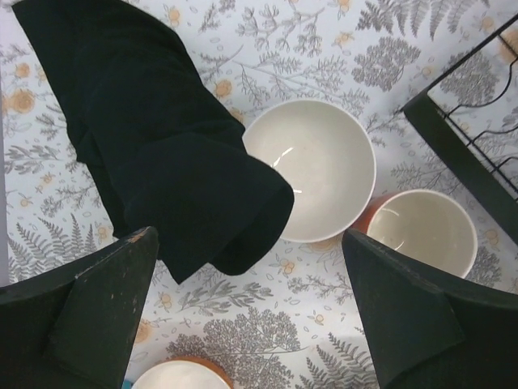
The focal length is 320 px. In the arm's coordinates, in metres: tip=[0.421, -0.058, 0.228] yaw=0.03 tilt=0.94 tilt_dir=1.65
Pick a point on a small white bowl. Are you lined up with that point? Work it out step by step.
Small white bowl: pixel (319, 147)
Going straight down, the gripper lands at: (258, 229)
Gap right in the image ≈ 0.054 m
Gap up in the image ≈ 0.074 m
Image right, in the arm's axes = (cos(yaw), sin(yaw)) = (cos(0.03), sin(0.03)) = (1.000, 0.030)
Image up, in the arm's axes = (-sin(yaw), cos(yaw)) = (-0.030, 1.000)
Move = gap right · image right + gap up · image up = 0.054 · (1.000, 0.030) + 0.074 · (-0.030, 1.000) = (0.052, 0.076) m
Target = tip + move = (0.421, -0.058) + (0.052, 0.076) = (0.473, 0.018) m
Distance to move = √(0.052² + 0.076²) = 0.092 m
Lined up (within 0.02 m)? 0.092 ≥ 0.02, so no
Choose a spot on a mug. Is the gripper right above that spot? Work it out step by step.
Mug: pixel (422, 223)
Going straight down, the gripper lands at: (258, 229)
Gap right in the image ≈ 0.156 m
Gap up in the image ≈ 0.004 m
Image right, in the arm's axes = (cos(yaw), sin(yaw)) = (cos(0.03), sin(0.03)) = (1.000, 0.030)
Image up, in the arm's axes = (-sin(yaw), cos(yaw)) = (-0.030, 1.000)
Move = gap right · image right + gap up · image up = 0.156 · (1.000, 0.030) + 0.004 · (-0.030, 1.000) = (0.156, 0.009) m
Target = tip + move = (0.421, -0.058) + (0.156, 0.009) = (0.577, -0.049) m
Distance to move = √(0.156² + 0.009²) = 0.156 m
Lined up (within 0.02 m)? 0.156 ≥ 0.02, so no
